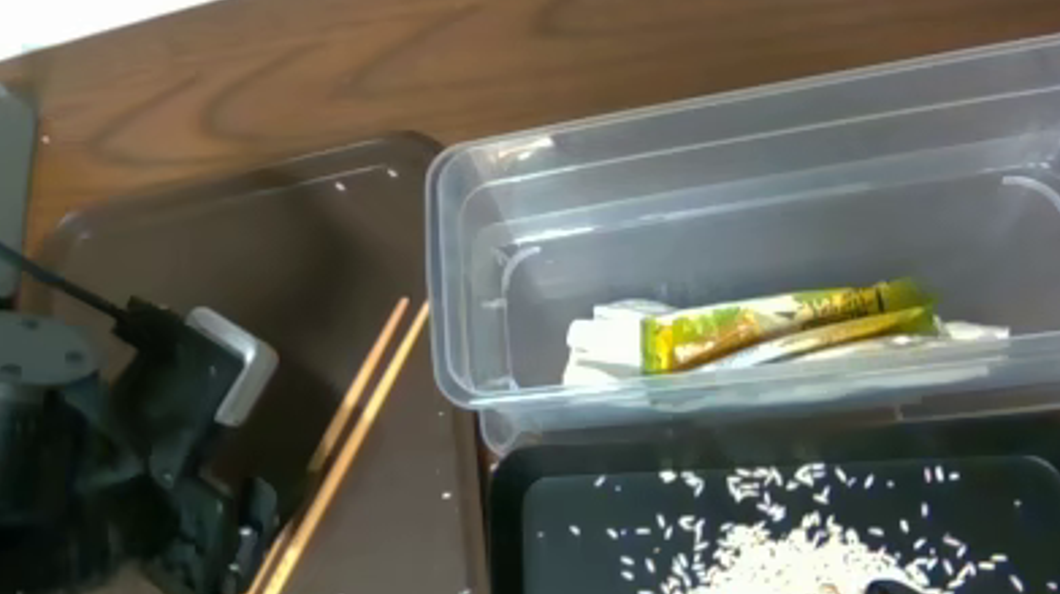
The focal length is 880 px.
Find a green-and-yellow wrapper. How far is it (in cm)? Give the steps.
Pixel: (692, 337)
Endpoints: (644, 347), (923, 292)
Span in pixels = sqrt((923 - 644)**2 + (347 - 292)**2) = 284 px
Real span ~ 12.9 cm
Depth = focal length * real span / span in pixels = 880 * 12.9 / 284 = 40.0 cm
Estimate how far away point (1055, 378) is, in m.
0.390
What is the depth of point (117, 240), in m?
0.601
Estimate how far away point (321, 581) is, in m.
0.480
